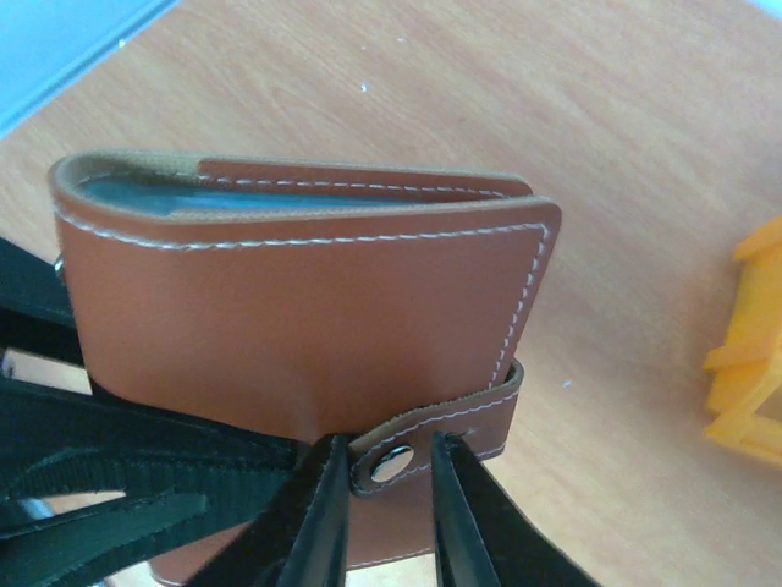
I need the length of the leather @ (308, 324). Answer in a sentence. Lengthwise, the leather @ (308, 324) comes in at around 7.2 cm.
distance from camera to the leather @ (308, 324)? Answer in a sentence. The depth of the leather @ (308, 324) is 7.4 cm.
